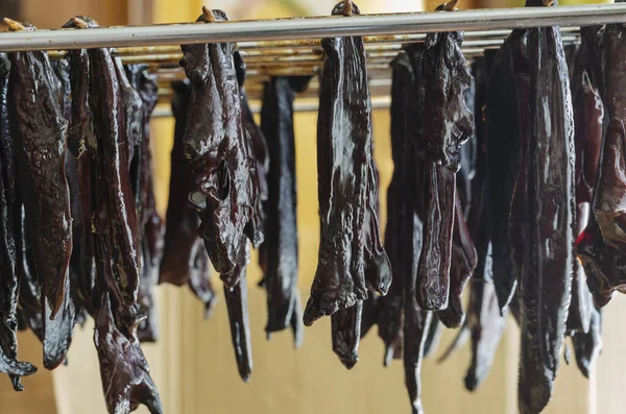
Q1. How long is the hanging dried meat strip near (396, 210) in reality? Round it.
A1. around 33 centimeters

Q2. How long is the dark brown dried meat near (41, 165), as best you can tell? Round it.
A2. around 27 centimeters

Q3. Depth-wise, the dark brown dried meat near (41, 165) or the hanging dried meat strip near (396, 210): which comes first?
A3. the dark brown dried meat

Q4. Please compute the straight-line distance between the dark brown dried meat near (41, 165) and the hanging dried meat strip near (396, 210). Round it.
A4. around 37 centimeters

